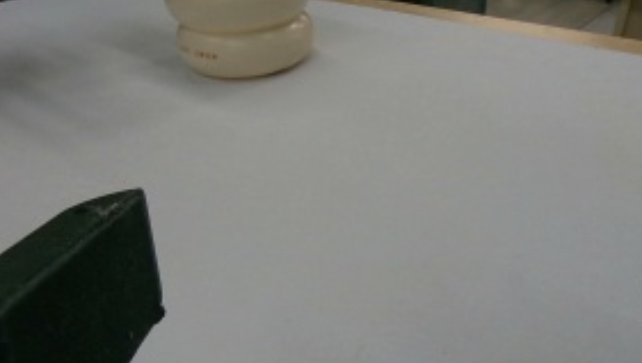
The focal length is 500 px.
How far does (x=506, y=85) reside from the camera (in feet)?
1.08

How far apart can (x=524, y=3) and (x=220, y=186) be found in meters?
3.26

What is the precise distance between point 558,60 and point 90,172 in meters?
0.32

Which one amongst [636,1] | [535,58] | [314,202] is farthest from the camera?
[636,1]

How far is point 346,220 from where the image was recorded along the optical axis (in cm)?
22.2

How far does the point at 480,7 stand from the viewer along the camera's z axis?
210.1 centimetres

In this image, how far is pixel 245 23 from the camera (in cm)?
34.5

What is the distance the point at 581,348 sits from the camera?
5.99 inches

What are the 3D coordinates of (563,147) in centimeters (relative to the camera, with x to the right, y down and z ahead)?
(13.0, -1.9, 25.7)

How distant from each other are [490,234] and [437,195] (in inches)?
1.38

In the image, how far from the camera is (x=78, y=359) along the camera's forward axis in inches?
2.69

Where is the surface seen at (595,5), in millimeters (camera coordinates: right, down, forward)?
(1652, -1061, 2907)

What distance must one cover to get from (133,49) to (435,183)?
0.32 m

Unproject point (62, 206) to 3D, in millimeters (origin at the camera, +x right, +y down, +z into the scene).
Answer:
(-123, 13, 249)

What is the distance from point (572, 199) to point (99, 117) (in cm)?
28.4

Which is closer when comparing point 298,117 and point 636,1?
point 298,117

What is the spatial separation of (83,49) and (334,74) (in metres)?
0.23

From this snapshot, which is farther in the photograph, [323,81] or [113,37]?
[113,37]

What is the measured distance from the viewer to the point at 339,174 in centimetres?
25.4

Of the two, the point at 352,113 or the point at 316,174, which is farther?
the point at 352,113

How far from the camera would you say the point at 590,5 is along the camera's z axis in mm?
2914

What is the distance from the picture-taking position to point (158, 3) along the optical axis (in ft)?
1.89

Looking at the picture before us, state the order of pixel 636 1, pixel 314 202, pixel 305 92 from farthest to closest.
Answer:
pixel 636 1 → pixel 305 92 → pixel 314 202
